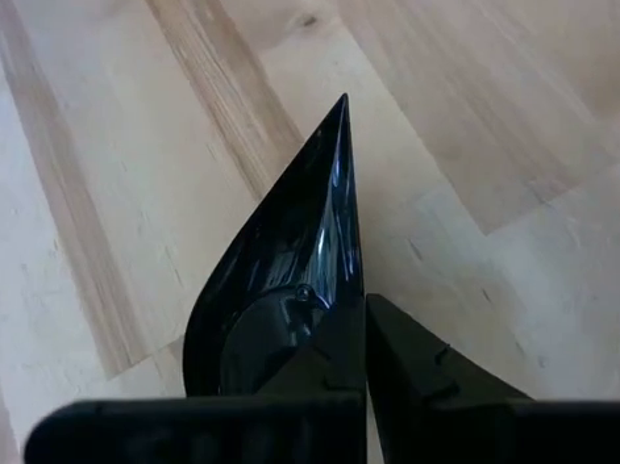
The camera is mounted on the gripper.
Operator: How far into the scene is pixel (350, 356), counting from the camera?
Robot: Roughly 7.1 centimetres.
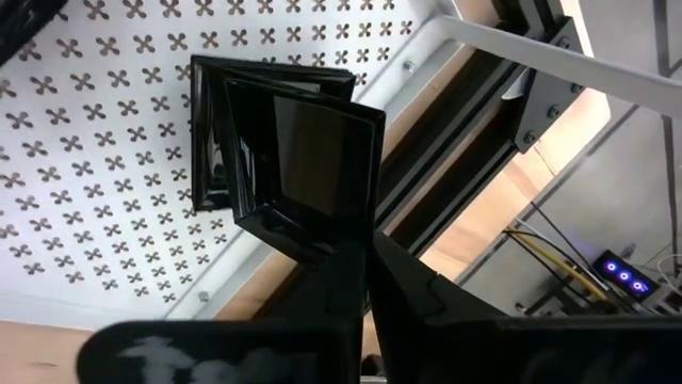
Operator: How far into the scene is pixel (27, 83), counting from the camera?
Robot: Roughly 11.5 centimetres.
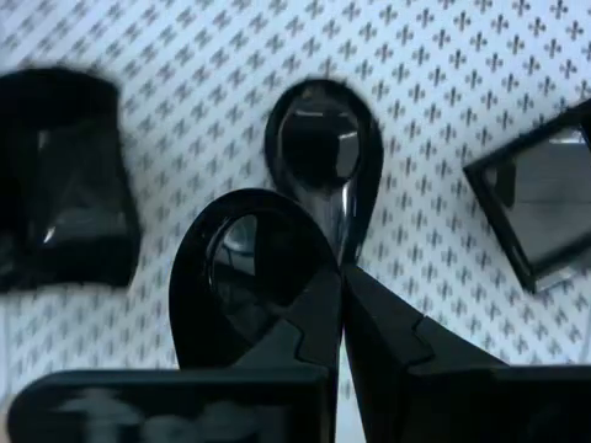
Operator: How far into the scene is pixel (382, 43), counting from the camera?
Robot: Roughly 17.2 centimetres.
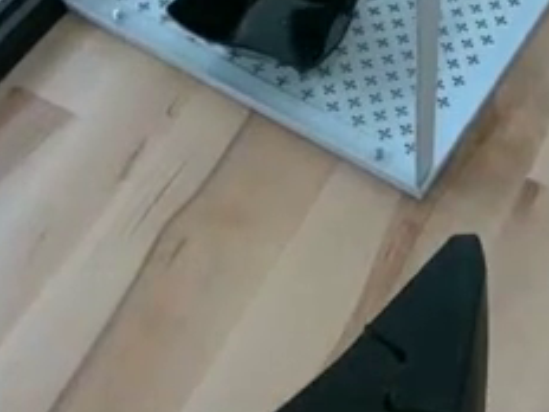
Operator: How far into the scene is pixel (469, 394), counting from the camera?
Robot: Roughly 6.8 centimetres.
